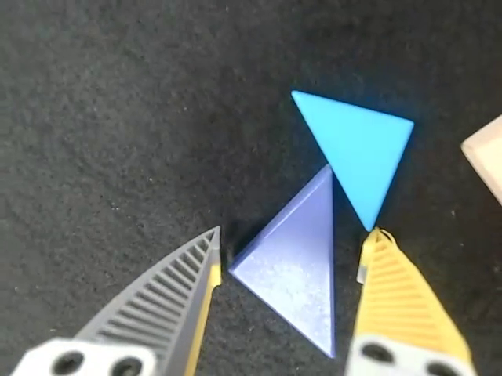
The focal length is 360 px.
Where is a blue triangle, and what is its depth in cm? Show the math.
Position in the image: (286, 265)
Opposite edges: (234, 262), (332, 261)
Apparent size = √((332 - 234)² + (262 - 261)²) = 98 px
True size ≈ 3.0 cm
Depth = focal length · true size / apparent size = 360 · 3.0 / 98 = 11.0 cm
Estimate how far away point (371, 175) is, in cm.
9.8
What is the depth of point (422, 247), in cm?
10.7
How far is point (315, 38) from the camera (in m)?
0.095
